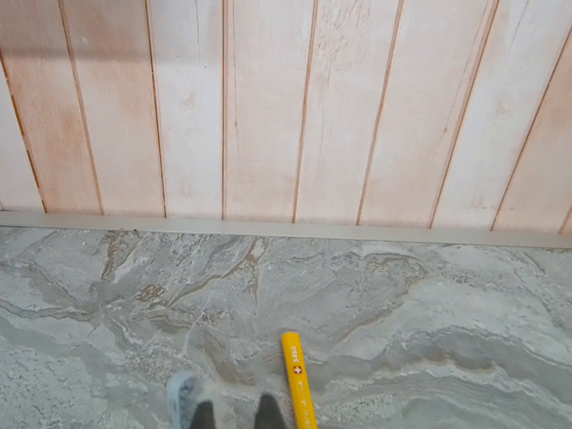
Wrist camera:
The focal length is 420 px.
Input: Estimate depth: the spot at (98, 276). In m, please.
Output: 0.354 metres
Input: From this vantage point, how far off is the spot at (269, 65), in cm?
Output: 35.1 centimetres
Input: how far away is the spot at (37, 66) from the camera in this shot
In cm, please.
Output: 34.0 centimetres
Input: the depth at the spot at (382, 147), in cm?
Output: 40.1 centimetres
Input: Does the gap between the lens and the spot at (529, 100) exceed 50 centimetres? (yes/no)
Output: No
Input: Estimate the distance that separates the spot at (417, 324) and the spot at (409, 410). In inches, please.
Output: 2.7 inches
